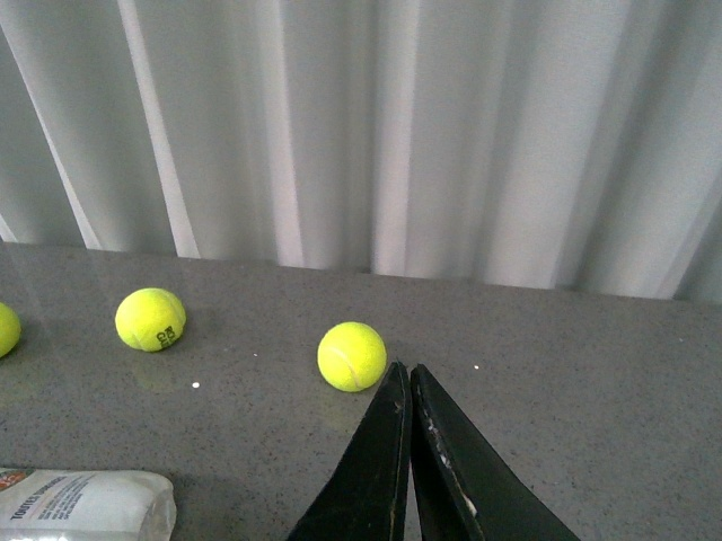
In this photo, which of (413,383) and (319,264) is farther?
(319,264)

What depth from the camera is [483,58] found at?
0.490 meters

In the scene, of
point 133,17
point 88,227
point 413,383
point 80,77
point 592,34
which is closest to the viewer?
point 413,383

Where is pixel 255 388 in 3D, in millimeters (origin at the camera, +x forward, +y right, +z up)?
(454, -107, -114)

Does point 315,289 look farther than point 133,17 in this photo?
Yes

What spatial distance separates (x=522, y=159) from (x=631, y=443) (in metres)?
0.324

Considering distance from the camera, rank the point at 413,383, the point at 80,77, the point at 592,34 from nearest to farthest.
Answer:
the point at 413,383 → the point at 592,34 → the point at 80,77

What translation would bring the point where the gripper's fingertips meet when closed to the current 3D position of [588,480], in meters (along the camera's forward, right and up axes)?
(0.273, 0.182, -0.149)

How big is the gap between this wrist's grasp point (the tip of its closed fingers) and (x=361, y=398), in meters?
0.358

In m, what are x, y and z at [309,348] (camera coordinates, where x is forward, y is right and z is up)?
(0.507, -0.058, -0.082)

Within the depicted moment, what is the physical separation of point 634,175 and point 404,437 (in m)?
0.598

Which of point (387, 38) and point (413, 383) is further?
point (387, 38)

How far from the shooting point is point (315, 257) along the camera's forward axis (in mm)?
645

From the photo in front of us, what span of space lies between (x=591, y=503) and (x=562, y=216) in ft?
1.095

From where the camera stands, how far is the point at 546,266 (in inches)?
23.83

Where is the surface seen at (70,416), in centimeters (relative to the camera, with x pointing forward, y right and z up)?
(42.1, -27.5, -13.3)

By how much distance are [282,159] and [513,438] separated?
409 mm

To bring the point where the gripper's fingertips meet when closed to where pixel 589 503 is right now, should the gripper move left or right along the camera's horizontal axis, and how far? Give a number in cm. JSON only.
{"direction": "right", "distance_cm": 17.5}

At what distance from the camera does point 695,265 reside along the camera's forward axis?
1.957ft

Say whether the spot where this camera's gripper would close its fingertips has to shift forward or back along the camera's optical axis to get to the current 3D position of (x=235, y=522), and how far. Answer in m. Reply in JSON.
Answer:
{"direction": "forward", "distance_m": 0.237}

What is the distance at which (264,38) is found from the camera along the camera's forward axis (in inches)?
19.20

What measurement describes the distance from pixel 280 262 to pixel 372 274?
5.44 inches

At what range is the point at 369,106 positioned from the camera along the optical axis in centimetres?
53.6

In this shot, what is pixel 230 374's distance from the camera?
0.469 metres

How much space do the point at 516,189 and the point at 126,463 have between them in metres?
0.507

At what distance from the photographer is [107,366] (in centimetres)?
47.7

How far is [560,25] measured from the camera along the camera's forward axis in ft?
1.468
